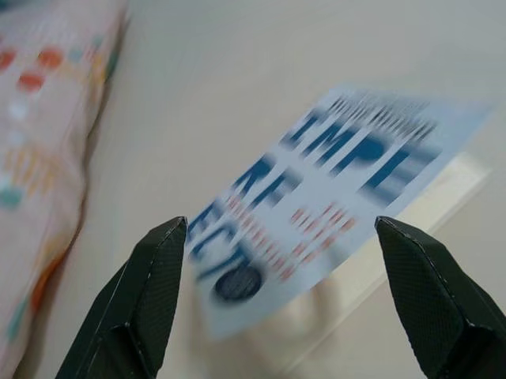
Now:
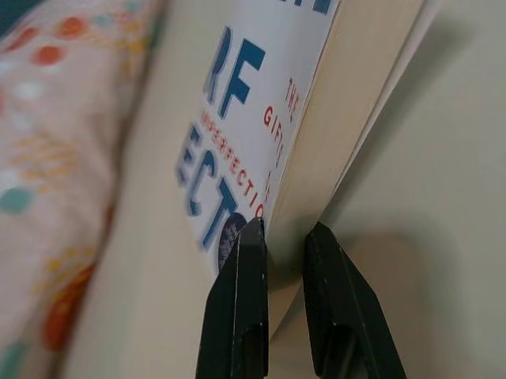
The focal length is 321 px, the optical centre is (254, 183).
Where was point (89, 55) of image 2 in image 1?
[64, 83]
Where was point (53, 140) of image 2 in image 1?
[39, 153]
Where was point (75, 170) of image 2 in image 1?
[56, 178]
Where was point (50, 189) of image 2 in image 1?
[37, 192]
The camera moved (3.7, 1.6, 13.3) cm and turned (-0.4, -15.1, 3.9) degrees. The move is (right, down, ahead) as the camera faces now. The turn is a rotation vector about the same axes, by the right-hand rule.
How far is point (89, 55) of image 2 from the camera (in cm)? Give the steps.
Match in image 1: (64, 83)
Lens distortion: small
Without the rotation = (64, 83) rotated by (0.4, 15.1, -3.9) degrees = (159, 101)
Disparity in x = 159 - 89 = 70 px
Pixels from centre = 159 - 254 = -95 px
Depth = (focal length * move right - pixels from centre * move ahead) / disparity = (321 * 3.7 - (-95) * 13.3) / 70 = (1187.7 - (-1263.5)) / 70 = 2451.2 / 70 = 35.0 cm
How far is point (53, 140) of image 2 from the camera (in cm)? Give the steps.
Match in image 1: (39, 153)
Lens distortion: small
Without the rotation = (39, 153) rotated by (0.4, 15.1, -3.9) degrees = (144, 165)
Disparity in x = 144 - 53 = 91 px
Pixels from centre = 144 - 254 = -110 px
Depth = (focal length * move right - pixels from centre * move ahead) / disparity = (321 * 3.7 - (-110) * 13.3) / 91 = (1187.7 - (-1463)) / 91 = 2650.7 / 91 = 29.1 cm
